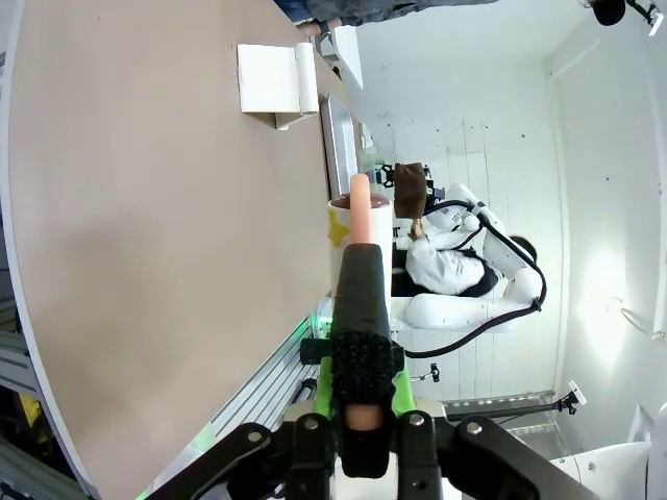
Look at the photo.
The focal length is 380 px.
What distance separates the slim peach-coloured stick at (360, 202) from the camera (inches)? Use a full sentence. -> The slim peach-coloured stick at (360, 202) sits 8.2 inches from the camera.
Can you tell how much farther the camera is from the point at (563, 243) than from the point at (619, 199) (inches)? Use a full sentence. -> The offset in depth of the point at (563, 243) relative to the point at (619, 199) is 47.0 inches.
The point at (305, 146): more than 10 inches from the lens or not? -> Yes
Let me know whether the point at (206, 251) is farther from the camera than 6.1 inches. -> Yes
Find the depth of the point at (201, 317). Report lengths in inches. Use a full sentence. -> The estimated depth of the point at (201, 317) from the camera is 14.1 inches.
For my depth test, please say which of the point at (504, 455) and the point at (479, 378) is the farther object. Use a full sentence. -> In this photo, of the point at (504, 455) and the point at (479, 378), the more distant one is the point at (479, 378).
